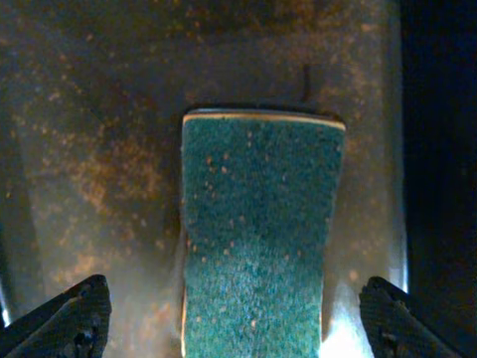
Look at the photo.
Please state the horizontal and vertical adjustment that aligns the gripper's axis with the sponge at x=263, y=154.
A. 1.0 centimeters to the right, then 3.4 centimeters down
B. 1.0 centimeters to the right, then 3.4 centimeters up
B. 1.0 centimeters to the right, then 3.4 centimeters up

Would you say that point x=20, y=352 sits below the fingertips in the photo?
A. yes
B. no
A. yes

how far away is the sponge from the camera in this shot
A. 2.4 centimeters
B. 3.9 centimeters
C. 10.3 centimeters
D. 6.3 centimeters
C. 10.3 centimeters

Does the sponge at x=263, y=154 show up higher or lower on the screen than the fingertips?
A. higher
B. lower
A. higher

